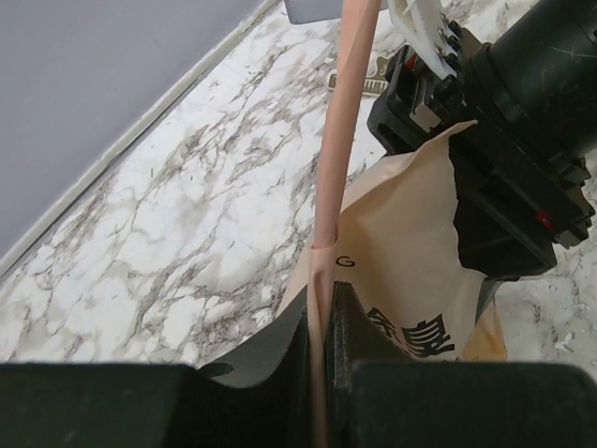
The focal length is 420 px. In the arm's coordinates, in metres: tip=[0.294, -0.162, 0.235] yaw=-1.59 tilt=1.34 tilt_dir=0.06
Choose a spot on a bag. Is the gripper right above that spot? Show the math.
Bag: pixel (397, 247)
Spot straight below the gripper: (422, 374)
Error right in the image ≈ 0.027 m (as if seen from straight overhead; perspective puts the point's pixel left of the landing spot)
Error up in the image ≈ 0.014 m
Image right, in the arm's axes = (cos(yaw), sin(yaw)) = (cos(-1.59), sin(-1.59)) = (-0.019, -1.000)
Image up, in the arm's axes = (-sin(yaw), cos(yaw)) = (1.000, -0.019)
Move = error right × image right + error up × image up = 0.027 × (-0.019, -1.000) + 0.014 × (1.000, -0.019) = (0.013, -0.027) m
New position = tip + move = (0.294, -0.162) + (0.013, -0.027) = (0.307, -0.189) m
Length of the move = √(0.013² + (-0.027)²) = 0.030 m
Lined up (within 0.02 m)? 0.030 ≥ 0.02, so no
